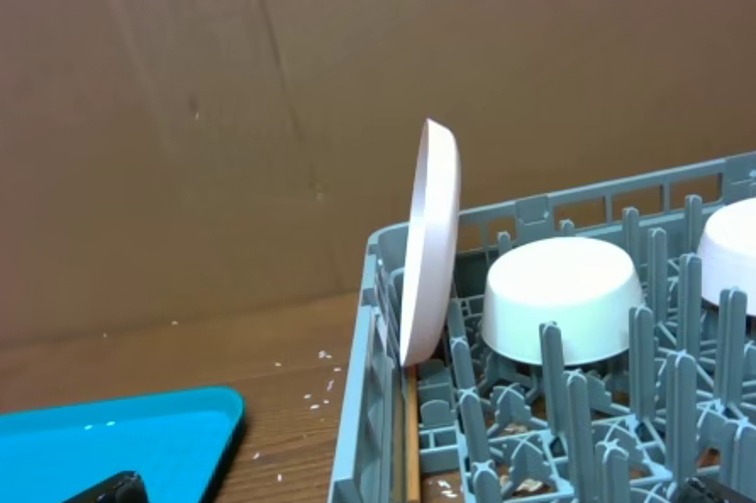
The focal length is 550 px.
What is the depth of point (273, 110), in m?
0.563
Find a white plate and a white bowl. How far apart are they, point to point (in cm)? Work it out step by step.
White plate: pixel (436, 192), depth ≈ 33.5 cm
White bowl: pixel (563, 281), depth ≈ 35.5 cm
Gap across the image ≈ 9.9 cm
Depth gap = 35.5 - 33.5 = 2.0 cm
Total distance = √(gap across the image² + depth gap²) = √(9.9² + 2.0²) = 10.1 cm
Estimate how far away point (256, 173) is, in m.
0.594
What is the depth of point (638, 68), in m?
0.530
